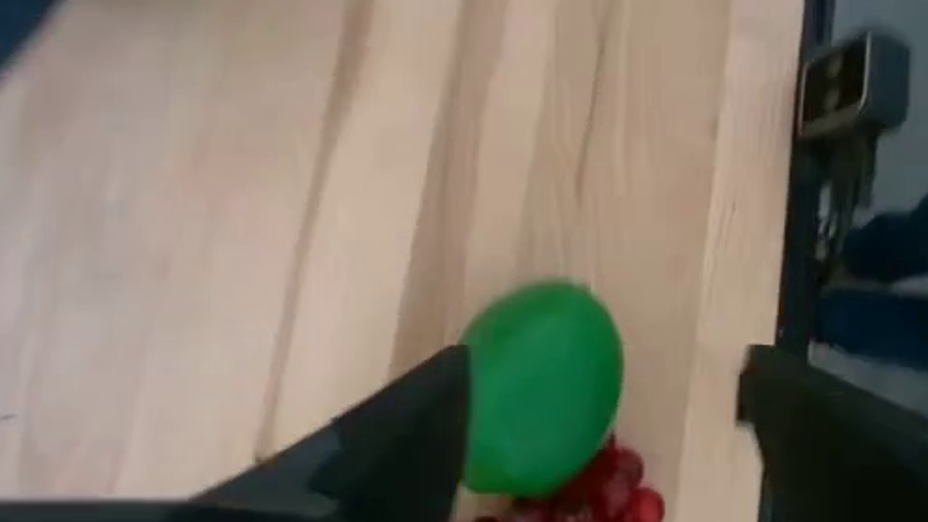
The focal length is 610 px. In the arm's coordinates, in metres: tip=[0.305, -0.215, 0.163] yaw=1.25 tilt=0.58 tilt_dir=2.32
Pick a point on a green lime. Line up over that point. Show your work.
Green lime: pixel (543, 340)
Going straight down, the gripper lands at: (486, 367)
Error right in the picture ≈ 0.020 m
Error up in the picture ≈ 0.010 m
Picture right, in the arm's axes = (cos(yaw), sin(yaw)) = (cos(1.25), sin(1.25)) = (0.315, 0.949)
Picture up, in the arm's axes = (-sin(yaw), cos(yaw)) = (-0.949, 0.315)
Move = error right × picture right + error up × picture up = 0.020 × (0.315, 0.949) + 0.010 × (-0.949, 0.315) = (-0.003, 0.022) m
Goal = tip + move = (0.305, -0.215) + (-0.003, 0.022) = (0.302, -0.193) m
Distance to move = √((-0.003)² + 0.022²) = 0.022 m
Already lined up (within 0.02 m)? 0.022 ≥ 0.02, so no
